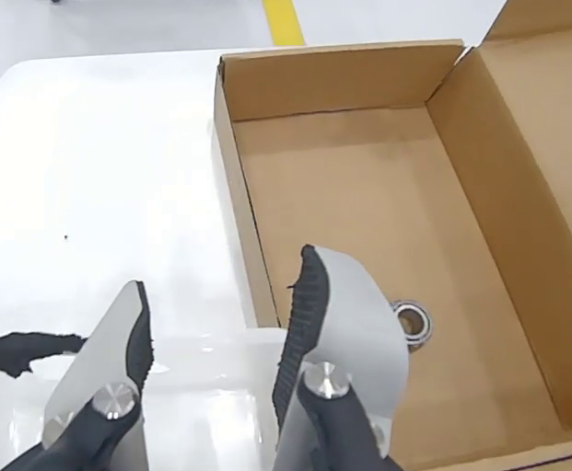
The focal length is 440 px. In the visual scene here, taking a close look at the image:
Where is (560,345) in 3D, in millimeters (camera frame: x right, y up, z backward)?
(190, -77, -327)

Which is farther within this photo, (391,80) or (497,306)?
(391,80)

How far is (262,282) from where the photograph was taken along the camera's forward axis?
277 mm

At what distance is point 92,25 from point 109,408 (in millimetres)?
1452

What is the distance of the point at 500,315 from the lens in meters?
0.358

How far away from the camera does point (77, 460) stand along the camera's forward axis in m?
0.067

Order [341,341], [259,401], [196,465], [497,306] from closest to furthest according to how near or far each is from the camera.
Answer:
1. [341,341]
2. [196,465]
3. [259,401]
4. [497,306]

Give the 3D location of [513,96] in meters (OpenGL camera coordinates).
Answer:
(0.171, 0.106, -0.372)

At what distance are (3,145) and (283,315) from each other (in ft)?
0.926

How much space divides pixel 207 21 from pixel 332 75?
1.134 meters

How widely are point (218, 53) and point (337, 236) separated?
224mm

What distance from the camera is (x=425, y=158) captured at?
0.418m

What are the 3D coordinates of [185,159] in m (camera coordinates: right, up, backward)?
(-0.088, 0.066, -0.381)

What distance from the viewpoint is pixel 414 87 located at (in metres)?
0.424

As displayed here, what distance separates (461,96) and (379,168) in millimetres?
91

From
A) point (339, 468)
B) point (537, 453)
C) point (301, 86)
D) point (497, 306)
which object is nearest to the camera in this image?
point (339, 468)

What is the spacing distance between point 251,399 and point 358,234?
0.520 ft

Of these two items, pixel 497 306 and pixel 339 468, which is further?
pixel 497 306

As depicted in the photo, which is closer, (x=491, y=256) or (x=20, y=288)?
(x=20, y=288)

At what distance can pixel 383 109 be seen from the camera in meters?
0.438

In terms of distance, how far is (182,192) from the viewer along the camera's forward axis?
1.195 ft

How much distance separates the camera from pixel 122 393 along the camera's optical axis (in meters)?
0.081

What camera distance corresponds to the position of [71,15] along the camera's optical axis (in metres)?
1.264
